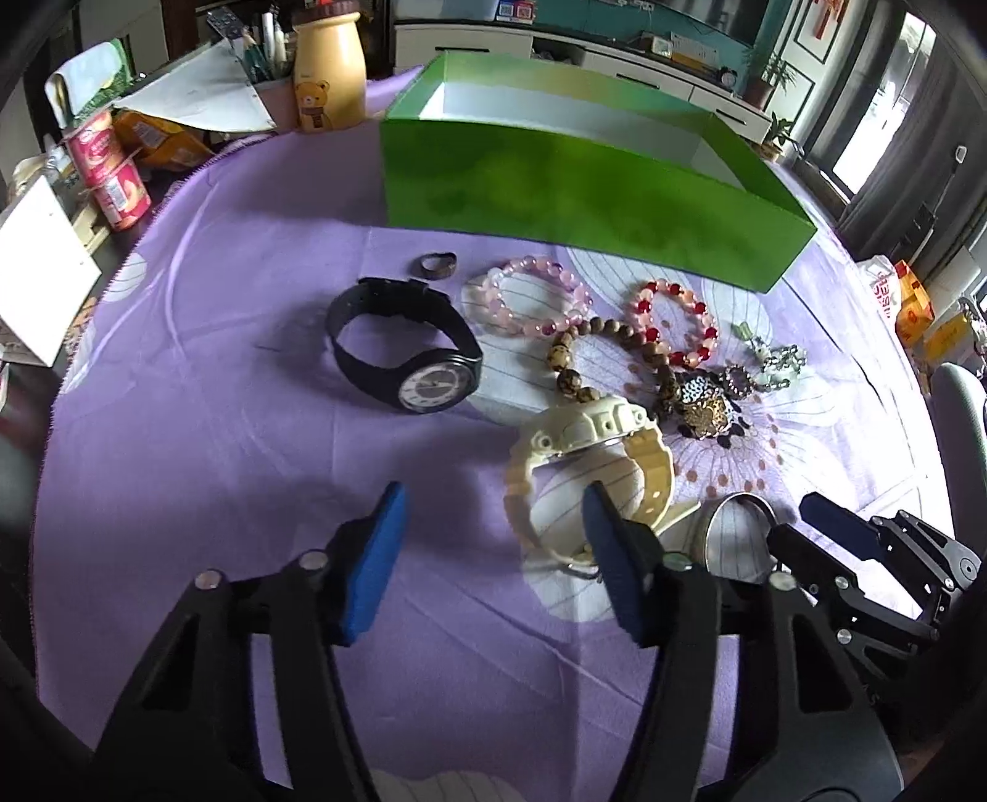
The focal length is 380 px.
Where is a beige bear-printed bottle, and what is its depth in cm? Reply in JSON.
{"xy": [324, 95], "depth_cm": 24.2}
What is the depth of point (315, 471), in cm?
13.8
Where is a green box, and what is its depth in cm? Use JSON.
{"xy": [525, 148], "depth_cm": 16.1}
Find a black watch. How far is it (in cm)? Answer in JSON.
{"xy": [433, 380], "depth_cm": 14.2}
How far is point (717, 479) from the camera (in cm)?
15.7
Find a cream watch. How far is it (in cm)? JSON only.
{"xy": [567, 430], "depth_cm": 11.9}
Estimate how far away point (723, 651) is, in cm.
11.8
